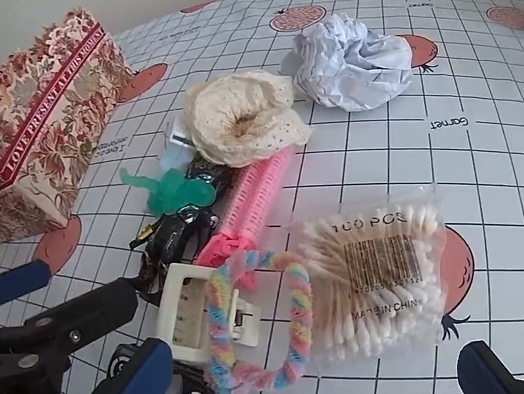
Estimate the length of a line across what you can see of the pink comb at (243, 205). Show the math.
Real size: about 2.4 cm
Edges: (230, 198), (266, 217)
Size in pixels = sqrt((266 - 230)^2 + (217 - 198)^2) = 41 px
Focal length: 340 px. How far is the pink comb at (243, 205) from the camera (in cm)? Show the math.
Distance = focal length * real size / size in pixels = 340 * 2.4 / 41 = 19.9 cm
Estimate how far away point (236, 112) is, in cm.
21.7
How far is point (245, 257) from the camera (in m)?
0.166
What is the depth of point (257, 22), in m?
0.351
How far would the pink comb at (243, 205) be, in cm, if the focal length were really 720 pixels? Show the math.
Distance = focal length * real size / size in pixels = 720 * 2.4 / 41 = 42.1 cm
